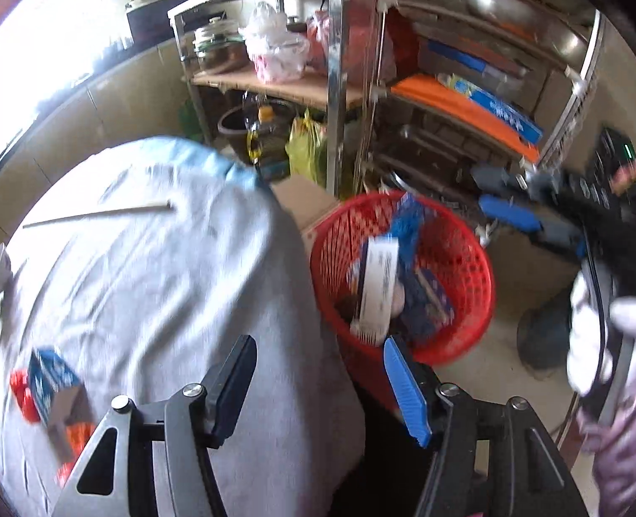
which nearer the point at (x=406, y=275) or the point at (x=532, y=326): point at (x=406, y=275)
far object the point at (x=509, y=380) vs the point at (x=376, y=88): point at (x=509, y=380)
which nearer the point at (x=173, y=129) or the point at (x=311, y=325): point at (x=311, y=325)
